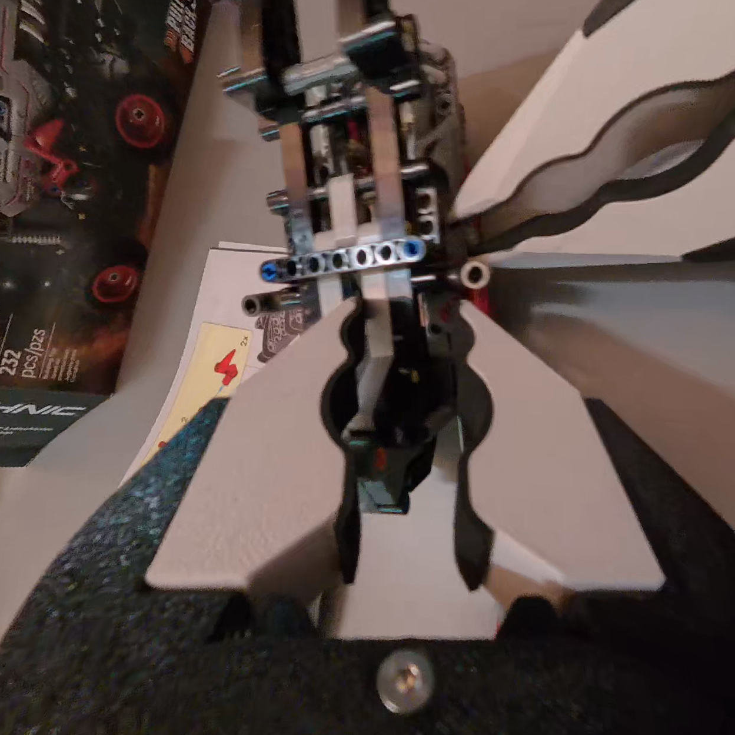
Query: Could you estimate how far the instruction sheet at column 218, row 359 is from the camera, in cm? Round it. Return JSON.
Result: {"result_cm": 27}
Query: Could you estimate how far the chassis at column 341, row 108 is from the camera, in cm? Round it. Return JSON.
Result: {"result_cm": 14}
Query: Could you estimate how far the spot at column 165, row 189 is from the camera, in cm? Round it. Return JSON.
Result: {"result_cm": 31}
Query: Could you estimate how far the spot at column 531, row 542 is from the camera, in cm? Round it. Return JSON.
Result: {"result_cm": 7}
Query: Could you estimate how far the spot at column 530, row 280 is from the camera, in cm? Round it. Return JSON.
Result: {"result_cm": 19}
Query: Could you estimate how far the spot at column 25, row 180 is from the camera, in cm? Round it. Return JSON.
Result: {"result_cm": 25}
